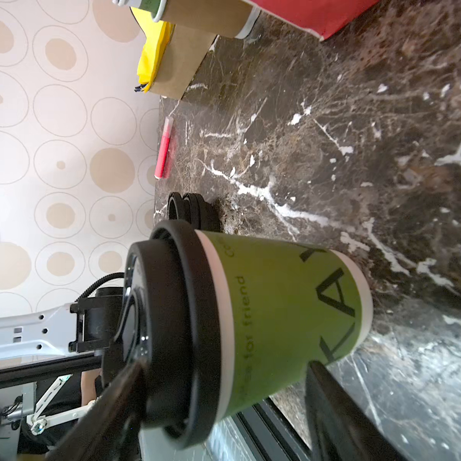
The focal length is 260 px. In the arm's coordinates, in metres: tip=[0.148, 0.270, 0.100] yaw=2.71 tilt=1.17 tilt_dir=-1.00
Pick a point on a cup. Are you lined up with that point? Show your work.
Cup: at (239, 308)
Spot straight below the gripper: (226, 376)
Error right in the image: about 0.003 m
Error up in the image: about 0.023 m
Image right, in the arm's axes = (cos(yaw), sin(yaw)) = (cos(2.71), sin(2.71)) = (-0.908, 0.418)
Image up, in the arm's axes = (-sin(yaw), cos(yaw)) = (-0.418, -0.908)
Move = error right * image right + error up * image up = 0.003 * (-0.908, 0.418) + 0.023 * (-0.418, -0.908) = (-0.012, -0.020) m
Target = tip + move = (0.148, 0.270) + (-0.012, -0.020) = (0.136, 0.250) m
Length of the move = sqrt((-0.012)^2 + (-0.020)^2) = 0.023 m
Lined up (within 0.02 m)? 0.023 >= 0.02, so no
